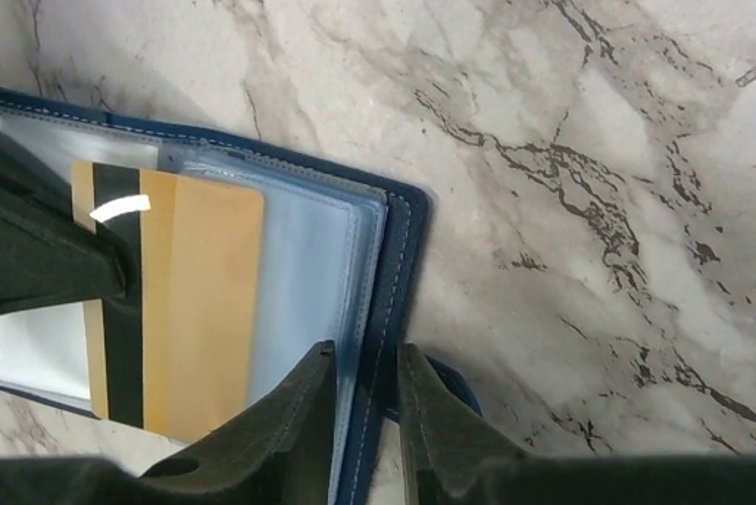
| end effector lateral offset to the wallet at pixel [343, 225] | 6mm to the left. |
| fingertips to the wallet at pixel [343, 225] along approach axis | 21mm. |
